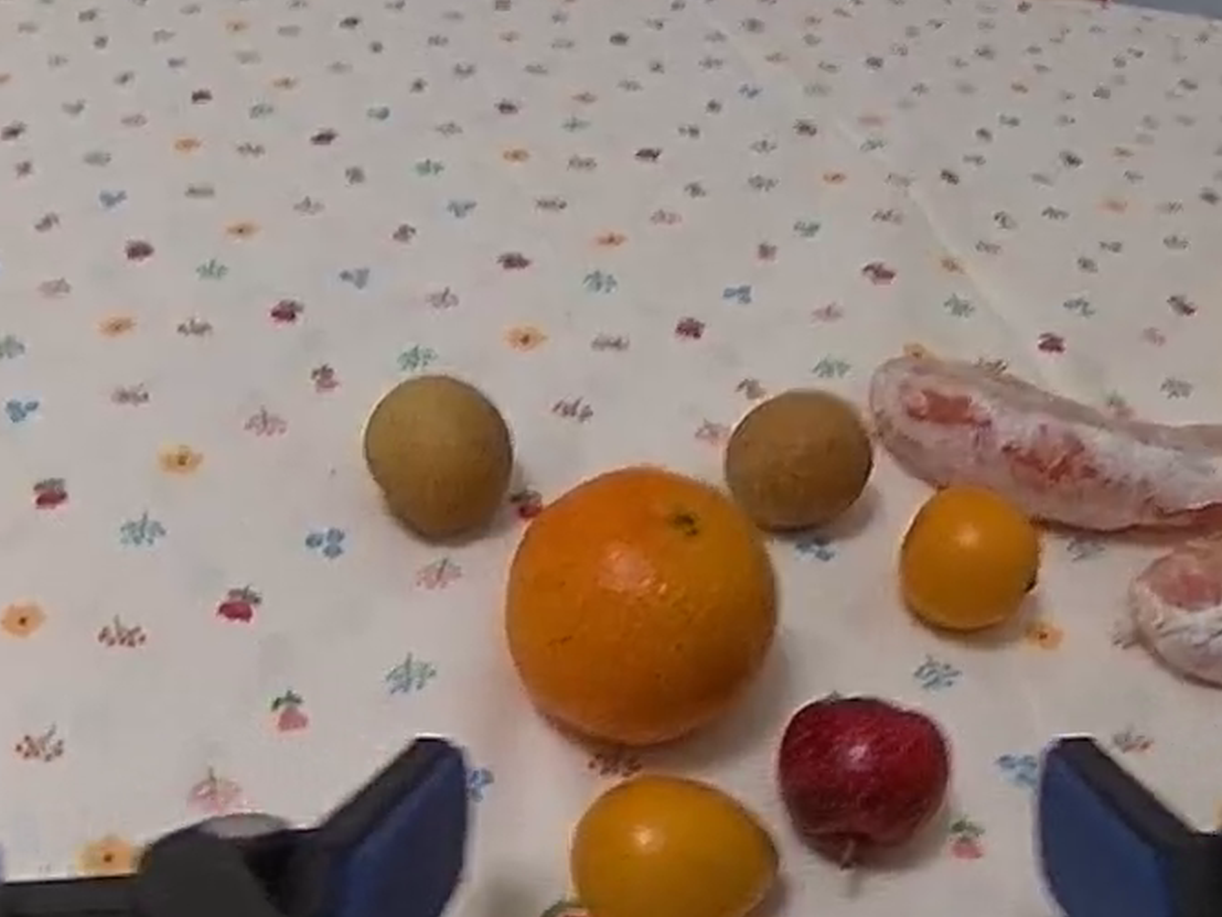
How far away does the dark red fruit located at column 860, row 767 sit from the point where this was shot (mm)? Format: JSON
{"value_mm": 190}
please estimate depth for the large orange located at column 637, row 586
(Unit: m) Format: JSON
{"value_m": 0.193}
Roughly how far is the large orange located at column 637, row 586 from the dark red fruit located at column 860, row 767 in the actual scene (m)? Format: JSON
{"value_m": 0.041}
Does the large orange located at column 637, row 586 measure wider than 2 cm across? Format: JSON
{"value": true}
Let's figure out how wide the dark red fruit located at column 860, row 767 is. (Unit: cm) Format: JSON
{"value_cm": 2.5}
